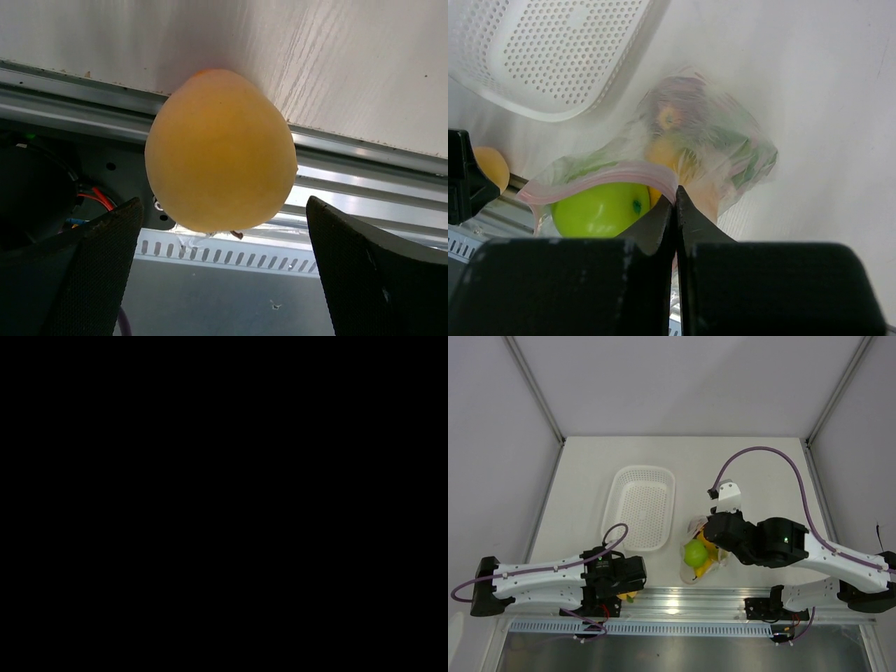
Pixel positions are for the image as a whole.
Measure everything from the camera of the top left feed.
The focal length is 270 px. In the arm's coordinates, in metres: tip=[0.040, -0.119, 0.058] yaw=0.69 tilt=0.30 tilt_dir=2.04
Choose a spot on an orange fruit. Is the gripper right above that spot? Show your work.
Orange fruit: at (220, 150)
Going straight down, the gripper lands at: (221, 196)
Error right in the picture ~ 0.000 m
Error up in the picture ~ 0.039 m
Picture right, in the arm's axes = (cos(yaw), sin(yaw)) = (cos(0.69), sin(0.69)) = (0.771, 0.637)
Picture up, in the arm's axes = (-sin(yaw), cos(yaw)) = (-0.637, 0.771)
Move = error right * picture right + error up * picture up = 0.000 * (0.771, 0.637) + 0.039 * (-0.637, 0.771) = (-0.025, 0.030) m
Goal = tip + move = (0.040, -0.119) + (-0.025, 0.030) = (0.015, -0.089) m
Distance to move = sqrt((-0.025)**2 + 0.030**2) = 0.039 m
Lined up (within 0.02 m)? 0.039 >= 0.02, so no
